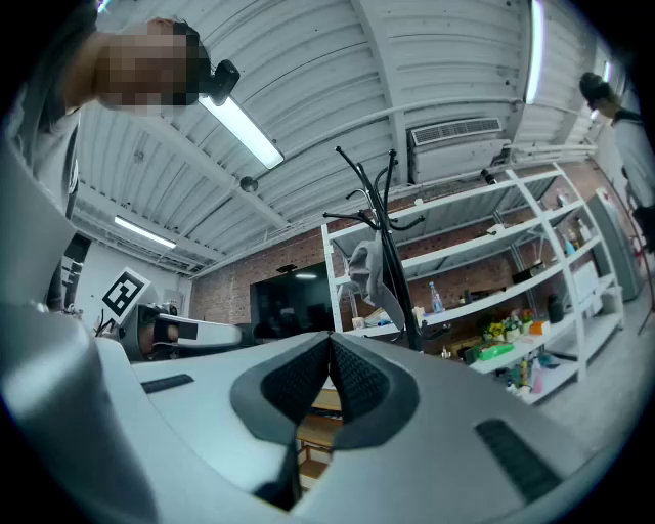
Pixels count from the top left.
**how far apart point <235, 280> and the grey cap @ <370, 271>
Roughly is fine.**
10 feet

**Estimate how far from the lens point <188, 280> is. Roughly is fine.**
11 feet

**Find the difference in distance from the camera, point <235, 280> versus point <424, 236>. Roughly is fine.**
4 feet

**Is the grey cap @ <370, 271> out past 2 feet from the camera? Write 1 for yes and 0 for no.**
0

**Which is closer to where the photo was taken from, point <383, 294> or point <260, 242>?**
point <383, 294>

**Where along the depth axis is point <197, 285>, counting from the camera? Roughly is fine.**
11 feet

